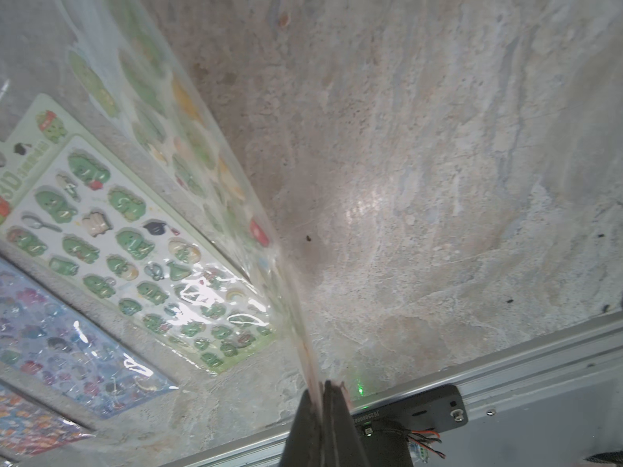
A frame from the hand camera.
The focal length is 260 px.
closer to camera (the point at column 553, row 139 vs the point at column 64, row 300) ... point at column 553, row 139
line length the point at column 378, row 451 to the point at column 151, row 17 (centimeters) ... 32.9
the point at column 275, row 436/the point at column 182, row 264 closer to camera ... point at column 182, row 264
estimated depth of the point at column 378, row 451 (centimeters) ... 23.8
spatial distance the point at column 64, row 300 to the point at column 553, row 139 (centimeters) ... 32.9
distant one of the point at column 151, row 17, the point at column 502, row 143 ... point at column 502, row 143
